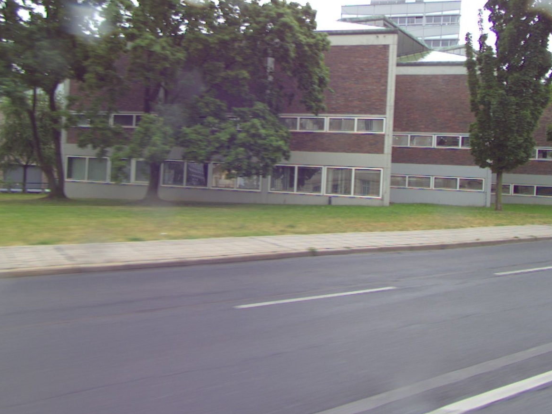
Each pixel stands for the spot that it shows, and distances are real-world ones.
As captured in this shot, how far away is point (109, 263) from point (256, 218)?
723cm

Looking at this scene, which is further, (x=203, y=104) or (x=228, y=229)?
(x=203, y=104)

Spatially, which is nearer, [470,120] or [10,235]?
[10,235]

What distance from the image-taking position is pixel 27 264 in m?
7.72

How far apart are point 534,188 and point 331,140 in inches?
845

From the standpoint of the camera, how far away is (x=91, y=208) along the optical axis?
14.9 metres

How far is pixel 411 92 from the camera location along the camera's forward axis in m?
34.4

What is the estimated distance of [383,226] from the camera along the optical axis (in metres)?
16.1

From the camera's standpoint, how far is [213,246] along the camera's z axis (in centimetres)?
1037

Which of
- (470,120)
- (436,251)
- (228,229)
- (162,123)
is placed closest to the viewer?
(436,251)

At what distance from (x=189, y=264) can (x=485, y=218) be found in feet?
50.3

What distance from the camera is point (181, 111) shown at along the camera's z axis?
20.6m

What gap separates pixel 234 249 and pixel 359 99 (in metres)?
19.9

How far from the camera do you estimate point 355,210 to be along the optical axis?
19073mm

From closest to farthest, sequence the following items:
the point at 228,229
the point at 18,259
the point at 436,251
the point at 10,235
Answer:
1. the point at 18,259
2. the point at 10,235
3. the point at 436,251
4. the point at 228,229

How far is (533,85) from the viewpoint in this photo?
26.5 meters

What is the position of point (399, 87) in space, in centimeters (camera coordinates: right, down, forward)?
(877, -833, 3448)

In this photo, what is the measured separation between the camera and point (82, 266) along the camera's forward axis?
27.0 feet

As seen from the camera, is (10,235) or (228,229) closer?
(10,235)

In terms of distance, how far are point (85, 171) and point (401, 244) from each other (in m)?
24.3

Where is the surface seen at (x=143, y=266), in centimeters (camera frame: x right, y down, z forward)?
(-246, 106, 852)

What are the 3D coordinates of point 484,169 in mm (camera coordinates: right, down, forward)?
(14257, -2503, 33835)

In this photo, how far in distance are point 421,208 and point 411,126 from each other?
1415 cm
